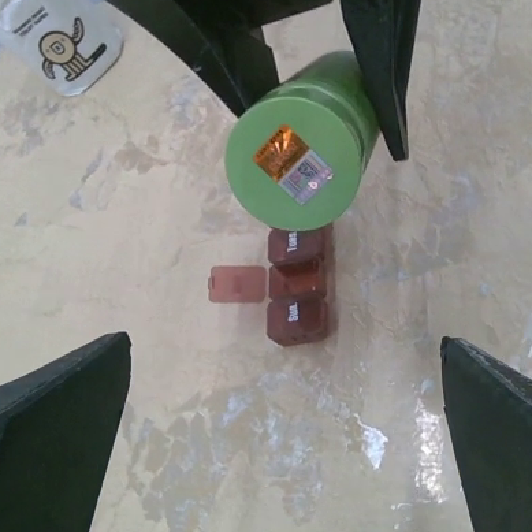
Is the green bottle within a radius of 20 cm around the gripper fingertips? Reply YES or NO. YES.
